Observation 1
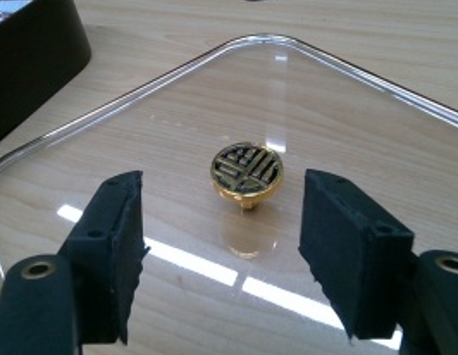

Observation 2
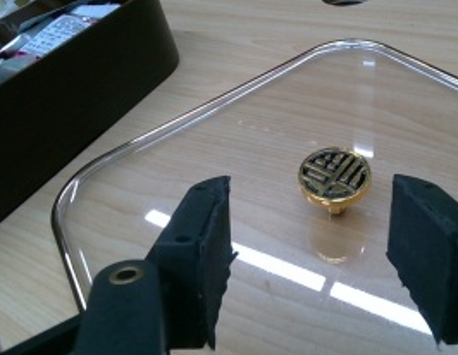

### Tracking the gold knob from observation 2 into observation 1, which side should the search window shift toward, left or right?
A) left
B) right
A

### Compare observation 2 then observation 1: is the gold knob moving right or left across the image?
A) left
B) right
A

